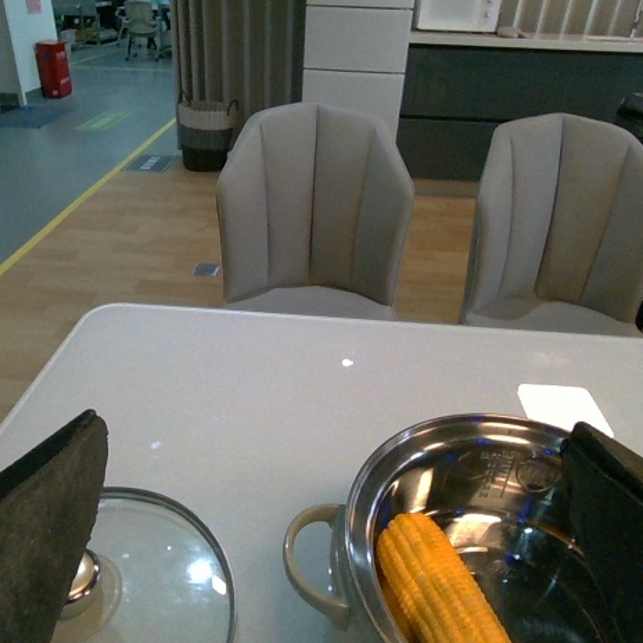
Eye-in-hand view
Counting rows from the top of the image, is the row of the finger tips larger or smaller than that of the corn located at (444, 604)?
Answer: smaller
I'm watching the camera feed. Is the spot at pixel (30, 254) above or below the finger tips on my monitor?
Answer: above
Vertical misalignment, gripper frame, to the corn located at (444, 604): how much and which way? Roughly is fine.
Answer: 230 mm down
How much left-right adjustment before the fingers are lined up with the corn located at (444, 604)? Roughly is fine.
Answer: 85 mm to the right
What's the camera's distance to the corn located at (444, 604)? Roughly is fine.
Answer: ~315 mm
